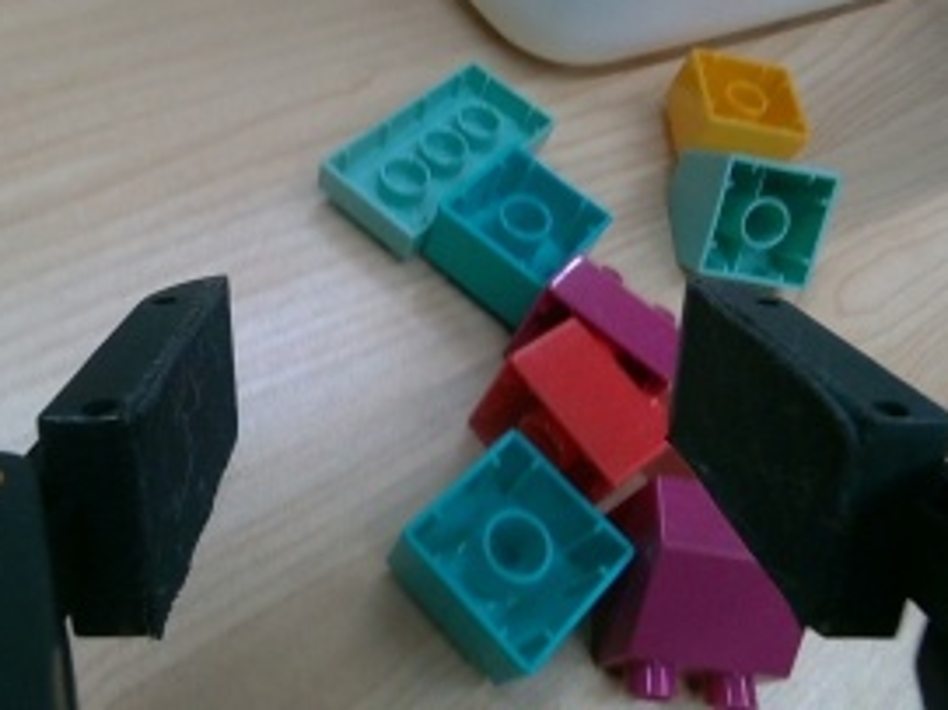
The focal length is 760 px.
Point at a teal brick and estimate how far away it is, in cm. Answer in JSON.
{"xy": [512, 550], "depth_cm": 14.5}
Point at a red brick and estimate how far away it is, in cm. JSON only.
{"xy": [575, 396], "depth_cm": 14.8}
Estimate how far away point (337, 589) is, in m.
0.150
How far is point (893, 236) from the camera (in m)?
0.236
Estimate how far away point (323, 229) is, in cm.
19.8
